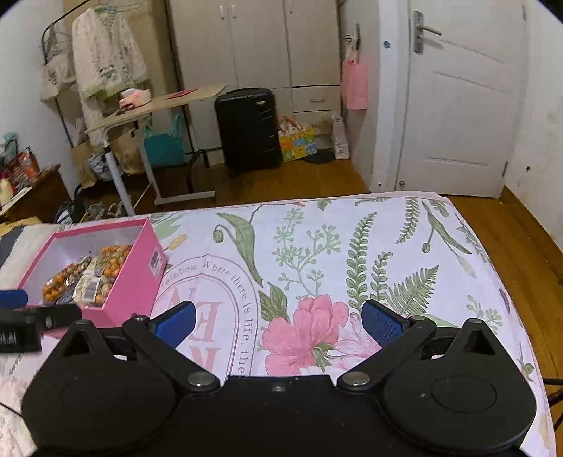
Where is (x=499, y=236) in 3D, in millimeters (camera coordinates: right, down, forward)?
(1262, -30, 1089)

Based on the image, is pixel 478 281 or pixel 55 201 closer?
pixel 478 281

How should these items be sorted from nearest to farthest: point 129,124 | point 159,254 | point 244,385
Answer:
point 244,385 → point 159,254 → point 129,124

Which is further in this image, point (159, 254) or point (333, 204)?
point (333, 204)

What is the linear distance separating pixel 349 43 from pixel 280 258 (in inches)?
55.98

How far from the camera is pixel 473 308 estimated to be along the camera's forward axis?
1.086 feet

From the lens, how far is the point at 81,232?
451 mm

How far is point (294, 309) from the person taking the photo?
38.7cm

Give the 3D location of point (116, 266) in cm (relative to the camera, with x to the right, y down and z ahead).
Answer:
(-27.6, 4.2, 38.9)

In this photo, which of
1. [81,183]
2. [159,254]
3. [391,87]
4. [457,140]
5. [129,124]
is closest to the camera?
[159,254]

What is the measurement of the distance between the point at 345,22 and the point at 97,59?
1.527m

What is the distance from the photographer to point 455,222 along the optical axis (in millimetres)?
491

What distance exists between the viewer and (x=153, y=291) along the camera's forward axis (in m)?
0.427

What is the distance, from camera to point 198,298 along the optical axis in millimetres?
421

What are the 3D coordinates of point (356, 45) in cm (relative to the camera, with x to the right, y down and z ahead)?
(45.4, -112.5, 113.3)

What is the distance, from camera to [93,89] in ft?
3.232

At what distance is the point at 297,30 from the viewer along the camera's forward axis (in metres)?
1.304

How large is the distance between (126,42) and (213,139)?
99.3 cm

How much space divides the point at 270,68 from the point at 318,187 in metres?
0.895

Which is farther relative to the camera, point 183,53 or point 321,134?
point 321,134

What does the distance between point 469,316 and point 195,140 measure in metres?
1.761

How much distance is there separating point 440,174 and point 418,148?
240mm

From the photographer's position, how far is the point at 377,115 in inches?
45.54
